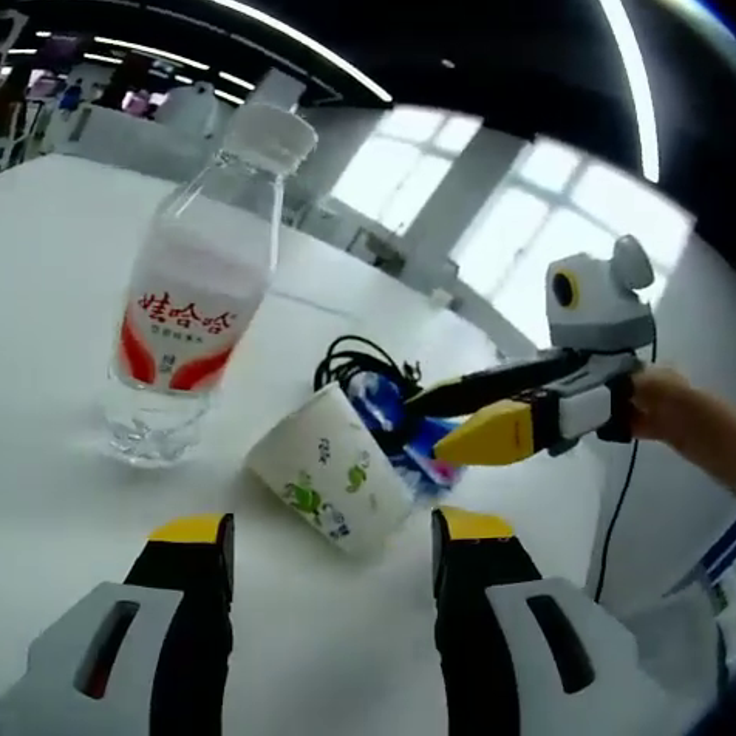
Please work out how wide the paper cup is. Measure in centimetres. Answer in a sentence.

The width across the paper cup works out to 5.6 cm.

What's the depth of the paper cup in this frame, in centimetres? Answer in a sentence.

The paper cup sits 15.7 cm from the camera.

